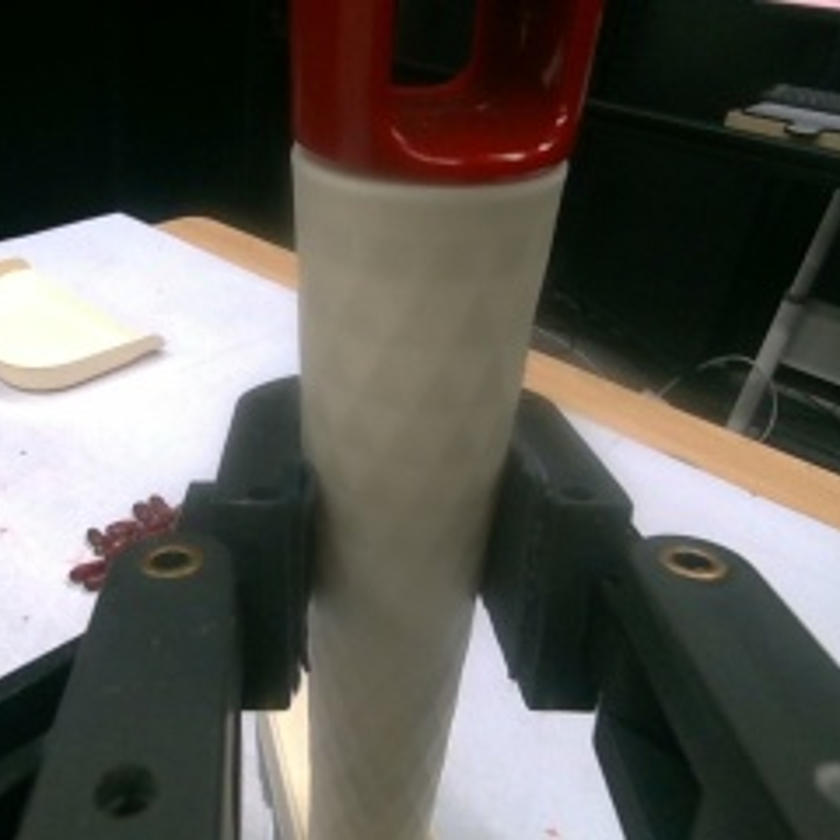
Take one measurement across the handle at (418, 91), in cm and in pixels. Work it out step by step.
Actual size ≈ 2.5 cm
Edge pixels: (295, 91), (582, 91)
Apparent size = 582 - 295 = 287 px
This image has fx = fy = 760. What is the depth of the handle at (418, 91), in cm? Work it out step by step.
Distance from the camera = focal length × actual size / apparent size = 760 × 2.5 / 287 = 6.6 cm
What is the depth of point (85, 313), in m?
0.555
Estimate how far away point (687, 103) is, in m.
1.770
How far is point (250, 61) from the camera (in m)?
1.591
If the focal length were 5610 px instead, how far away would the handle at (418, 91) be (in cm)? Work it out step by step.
Distance from the camera = focal length × actual size / apparent size = 5610 × 2.5 / 287 = 48.9 cm
